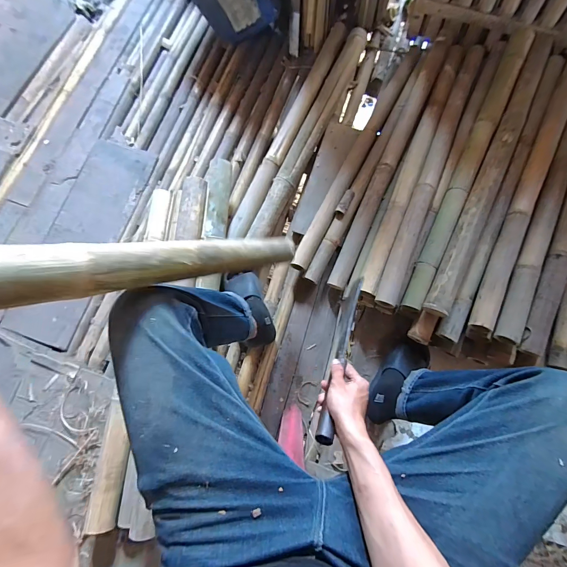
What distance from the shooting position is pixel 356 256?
0.975 metres

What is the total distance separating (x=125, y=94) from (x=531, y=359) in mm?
1658

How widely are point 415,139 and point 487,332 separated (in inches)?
26.24

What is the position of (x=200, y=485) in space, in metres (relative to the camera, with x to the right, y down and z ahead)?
(-0.112, 0.277, 0.427)

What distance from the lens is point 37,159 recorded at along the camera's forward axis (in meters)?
1.177

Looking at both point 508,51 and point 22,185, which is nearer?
point 508,51

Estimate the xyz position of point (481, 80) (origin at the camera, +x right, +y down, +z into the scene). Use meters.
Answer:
(0.688, -0.702, 1.027)

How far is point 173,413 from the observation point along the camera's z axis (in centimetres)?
44.7

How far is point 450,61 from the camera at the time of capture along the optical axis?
1.091 meters

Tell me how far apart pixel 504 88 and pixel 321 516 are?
1.281 m

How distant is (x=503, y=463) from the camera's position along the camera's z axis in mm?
397

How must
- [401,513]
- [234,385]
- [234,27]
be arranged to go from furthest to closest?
[234,27] → [234,385] → [401,513]

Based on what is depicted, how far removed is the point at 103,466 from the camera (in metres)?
0.871

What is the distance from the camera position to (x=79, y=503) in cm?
92.9

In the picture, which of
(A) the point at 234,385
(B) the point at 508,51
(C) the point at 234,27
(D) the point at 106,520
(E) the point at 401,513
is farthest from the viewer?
(C) the point at 234,27

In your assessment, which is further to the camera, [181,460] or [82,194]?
[82,194]

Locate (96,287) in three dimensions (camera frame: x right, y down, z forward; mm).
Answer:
(-250, 6, 428)

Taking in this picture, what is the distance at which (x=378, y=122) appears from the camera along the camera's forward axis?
43.01 inches

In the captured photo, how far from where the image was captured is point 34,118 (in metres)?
1.252

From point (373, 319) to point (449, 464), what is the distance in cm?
59.3

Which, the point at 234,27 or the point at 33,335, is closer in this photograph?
the point at 33,335

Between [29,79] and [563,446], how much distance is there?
1981mm

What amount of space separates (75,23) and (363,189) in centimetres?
144.6
